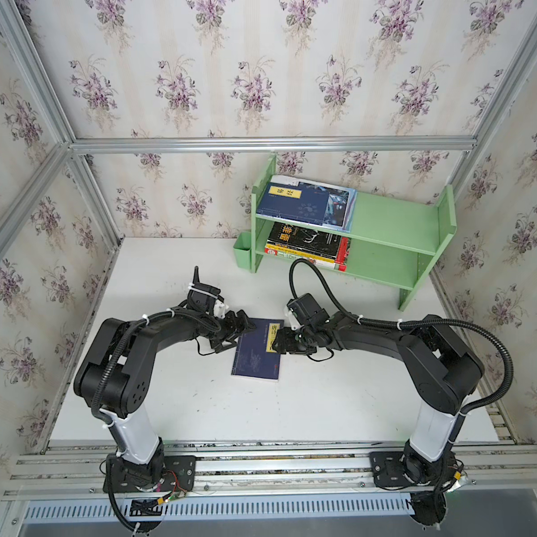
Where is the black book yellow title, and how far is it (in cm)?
(294, 236), 99.7 cm
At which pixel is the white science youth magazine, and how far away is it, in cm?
(339, 206), 93.8 cm
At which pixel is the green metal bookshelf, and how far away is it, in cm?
(386, 240), 85.2 cm
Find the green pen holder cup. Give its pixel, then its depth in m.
(242, 250), 1.077 m
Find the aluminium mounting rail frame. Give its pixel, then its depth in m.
(520, 470), 0.760 m
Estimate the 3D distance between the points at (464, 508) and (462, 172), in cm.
92.0
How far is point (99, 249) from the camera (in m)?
1.17
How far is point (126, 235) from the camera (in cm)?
124.9
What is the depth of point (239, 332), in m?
0.85
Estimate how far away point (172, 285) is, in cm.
109.8
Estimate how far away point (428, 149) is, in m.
1.04
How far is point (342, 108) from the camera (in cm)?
95.1
